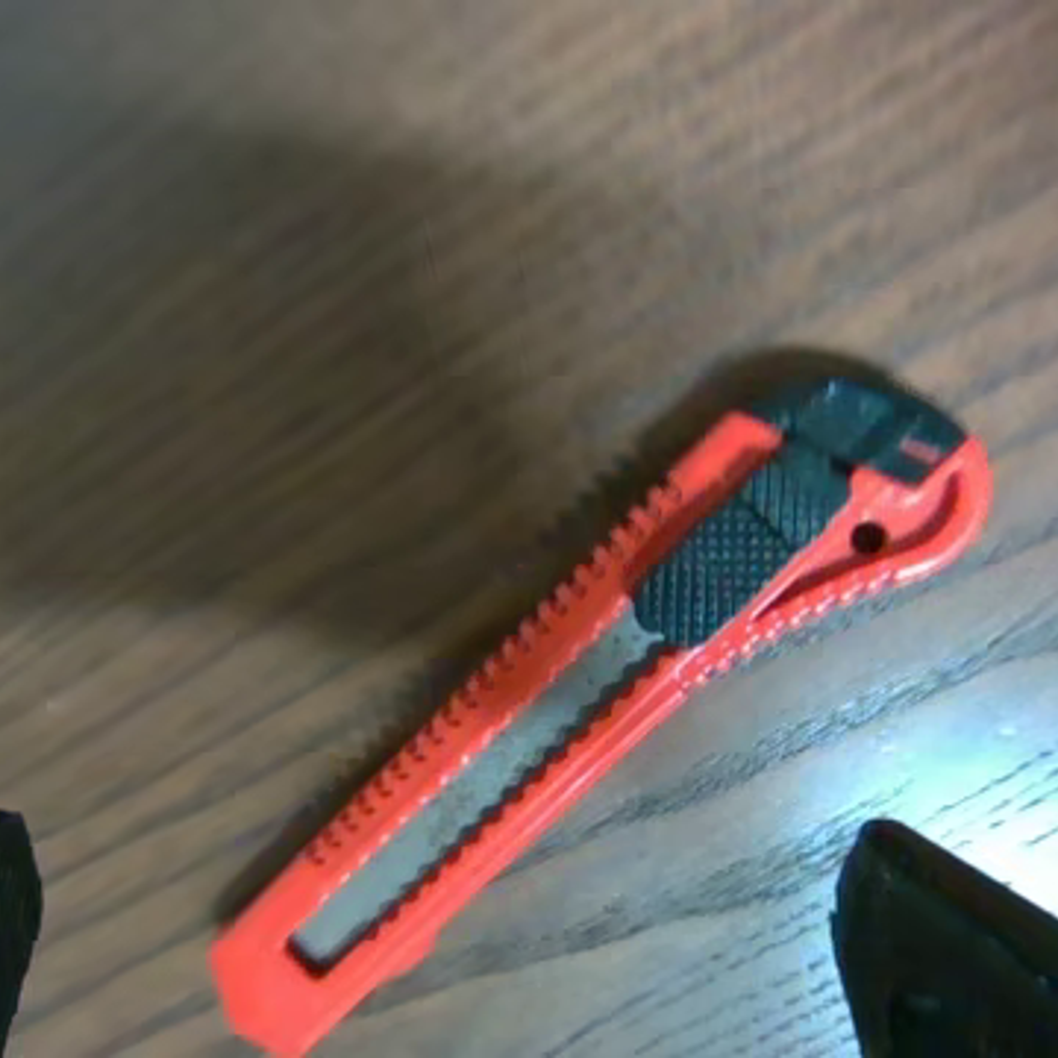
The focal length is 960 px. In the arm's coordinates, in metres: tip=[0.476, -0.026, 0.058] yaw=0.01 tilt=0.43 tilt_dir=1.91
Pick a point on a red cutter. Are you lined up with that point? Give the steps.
Red cutter: at (824, 501)
Where the gripper would land: (477, 729)
Offset right in the image ≈ 0.049 m
Offset up in the image ≈ 0.037 m
Image right, in the arm's axes = (cos(yaw), sin(yaw)) = (cos(0.01), sin(0.01)) = (1.000, 0.010)
Image up, in the arm's axes = (-sin(yaw), cos(yaw)) = (-0.010, 1.000)
Move = offset right × image right + offset up × image up = 0.049 × (1.000, 0.010) + 0.037 × (-0.010, 1.000) = (0.049, 0.037) m
Target = tip + move = (0.476, -0.026) + (0.049, 0.037) = (0.525, 0.011) m
Length of the move = √(0.049² + 0.037²) = 0.061 m
Lined up (within 0.02 m)? 0.061 ≥ 0.02, so no
